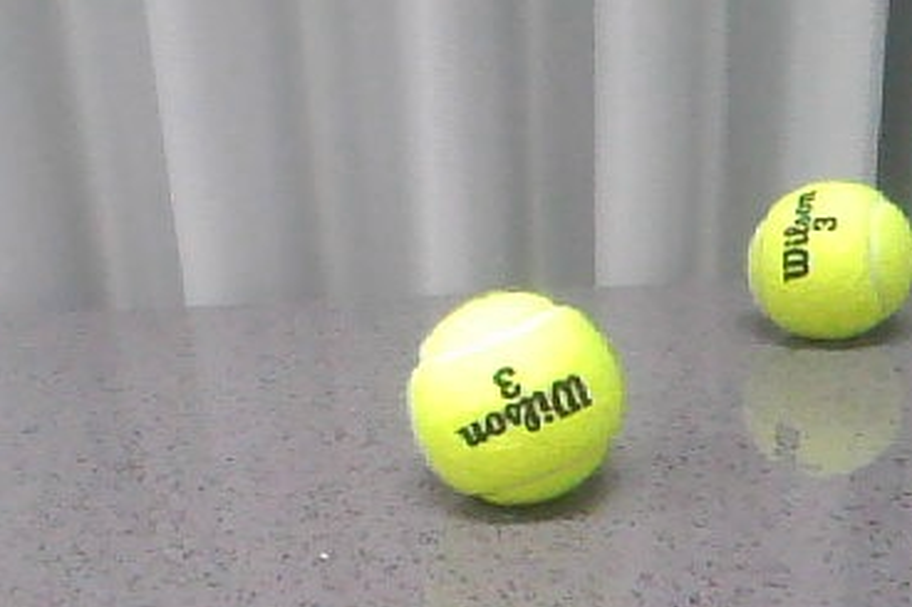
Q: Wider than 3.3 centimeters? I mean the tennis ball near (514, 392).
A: yes
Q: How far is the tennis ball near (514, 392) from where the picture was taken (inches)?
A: It's roughly 14.2 inches from the lens.
